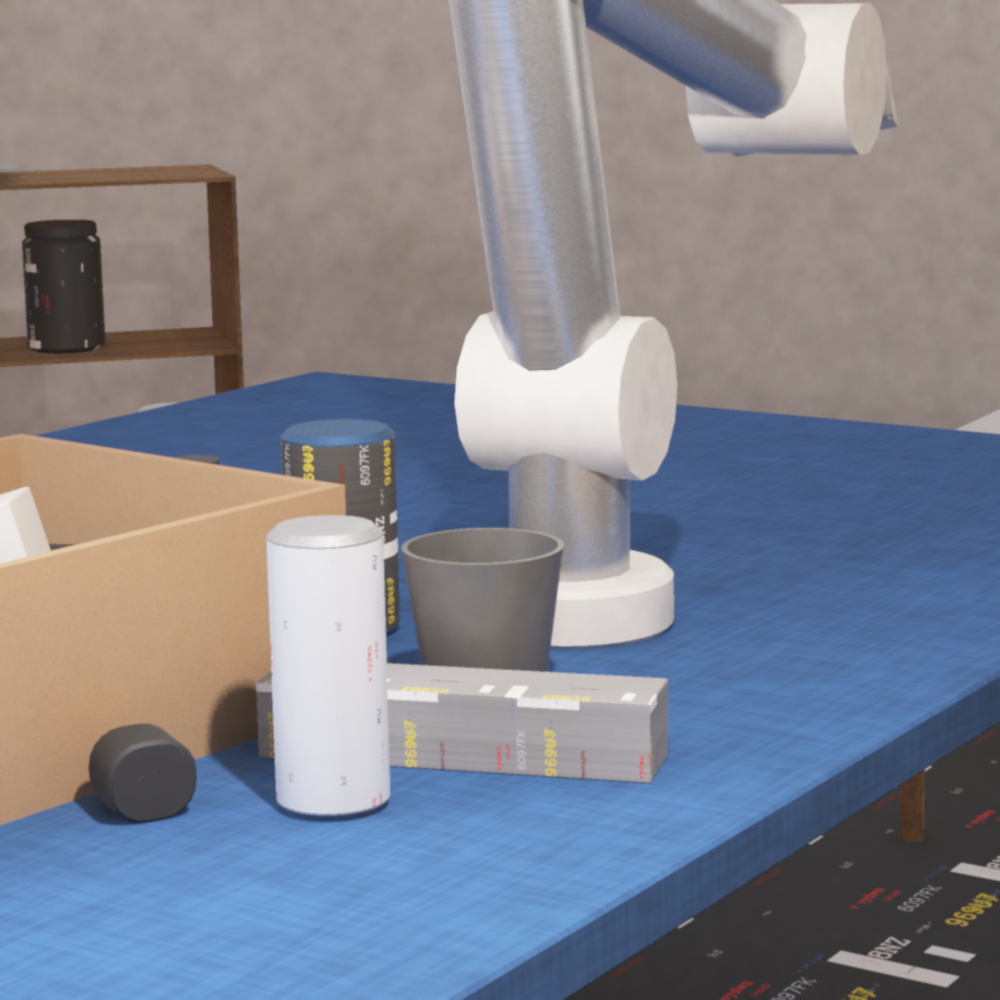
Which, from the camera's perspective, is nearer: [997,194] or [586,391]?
[586,391]

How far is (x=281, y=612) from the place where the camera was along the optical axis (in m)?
1.150

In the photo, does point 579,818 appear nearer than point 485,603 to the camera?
Yes

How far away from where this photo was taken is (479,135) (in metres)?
1.383

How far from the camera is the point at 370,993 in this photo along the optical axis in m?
0.969

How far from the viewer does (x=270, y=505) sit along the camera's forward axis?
128.0 centimetres

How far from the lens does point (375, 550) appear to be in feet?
3.773

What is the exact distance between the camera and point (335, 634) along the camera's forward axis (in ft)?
3.752

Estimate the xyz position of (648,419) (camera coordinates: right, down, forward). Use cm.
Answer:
(8.5, -4.6, 145.6)

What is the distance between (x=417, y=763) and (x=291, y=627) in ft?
0.418

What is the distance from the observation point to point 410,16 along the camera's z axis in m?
4.301

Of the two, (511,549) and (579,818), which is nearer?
(579,818)

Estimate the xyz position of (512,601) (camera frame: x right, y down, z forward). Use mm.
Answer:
(6, 51, 1278)

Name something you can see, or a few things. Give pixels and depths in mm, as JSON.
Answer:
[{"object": "charger", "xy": [142, 773], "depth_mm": 1161}, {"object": "box", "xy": [516, 722], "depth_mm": 1220}]

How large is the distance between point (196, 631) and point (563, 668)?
0.246 meters

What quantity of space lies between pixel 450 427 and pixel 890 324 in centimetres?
260.7

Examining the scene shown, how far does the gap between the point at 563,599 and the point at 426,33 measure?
300.4cm

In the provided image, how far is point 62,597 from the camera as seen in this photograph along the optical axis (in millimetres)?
1181
